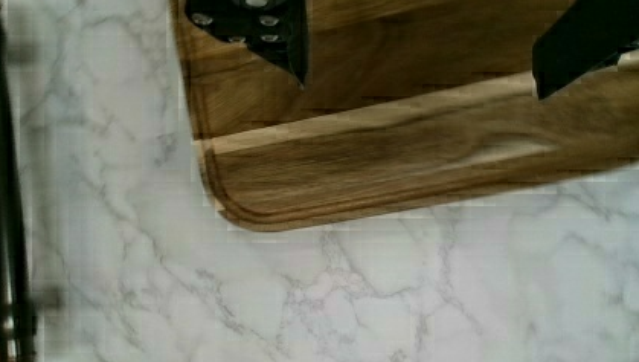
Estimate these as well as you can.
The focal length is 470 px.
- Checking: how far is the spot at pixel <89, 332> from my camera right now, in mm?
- 413 millimetres
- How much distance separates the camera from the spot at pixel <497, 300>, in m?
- 0.378 metres
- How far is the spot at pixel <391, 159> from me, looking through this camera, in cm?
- 38.6 centimetres
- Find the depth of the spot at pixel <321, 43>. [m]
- 0.399 metres
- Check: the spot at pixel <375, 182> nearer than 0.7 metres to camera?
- yep
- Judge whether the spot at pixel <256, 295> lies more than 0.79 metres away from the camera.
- nope
